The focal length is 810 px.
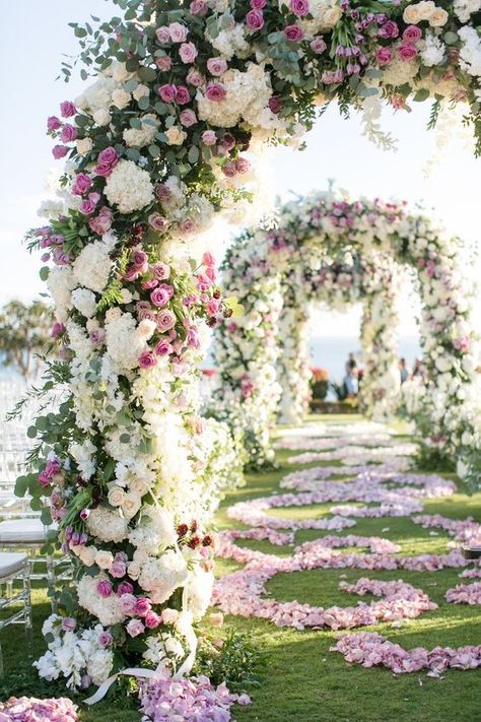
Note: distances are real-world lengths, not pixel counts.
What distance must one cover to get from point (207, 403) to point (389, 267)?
24.6 ft

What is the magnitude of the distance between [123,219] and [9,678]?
2.41m

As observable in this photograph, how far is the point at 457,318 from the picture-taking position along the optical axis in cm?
1024

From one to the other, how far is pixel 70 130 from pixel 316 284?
561 inches

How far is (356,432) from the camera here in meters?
17.1

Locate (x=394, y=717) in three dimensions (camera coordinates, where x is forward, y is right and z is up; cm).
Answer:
(373, 71, -164)

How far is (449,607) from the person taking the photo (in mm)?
5332

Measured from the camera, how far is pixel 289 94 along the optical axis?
13.2 ft

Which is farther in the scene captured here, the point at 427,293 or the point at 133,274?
the point at 427,293

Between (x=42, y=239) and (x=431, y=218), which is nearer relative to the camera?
(x=42, y=239)

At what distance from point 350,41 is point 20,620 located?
4169 mm

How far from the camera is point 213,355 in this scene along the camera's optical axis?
37.8ft

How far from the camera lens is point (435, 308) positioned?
10.5 meters

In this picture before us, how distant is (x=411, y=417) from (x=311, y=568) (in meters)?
5.47

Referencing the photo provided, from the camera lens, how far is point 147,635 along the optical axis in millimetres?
4129

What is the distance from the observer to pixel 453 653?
438 centimetres

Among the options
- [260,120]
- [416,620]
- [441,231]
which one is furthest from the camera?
[441,231]

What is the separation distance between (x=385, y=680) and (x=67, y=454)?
2011mm

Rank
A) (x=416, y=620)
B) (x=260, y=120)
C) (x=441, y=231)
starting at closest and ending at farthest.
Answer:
(x=260, y=120)
(x=416, y=620)
(x=441, y=231)

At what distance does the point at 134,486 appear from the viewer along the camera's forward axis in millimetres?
4039

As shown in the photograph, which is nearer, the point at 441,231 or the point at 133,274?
the point at 133,274

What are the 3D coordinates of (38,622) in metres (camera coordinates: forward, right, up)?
(5.40, -1.35, -1.75)

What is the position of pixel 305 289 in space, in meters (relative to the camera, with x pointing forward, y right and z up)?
(18.14, 1.47, 1.59)
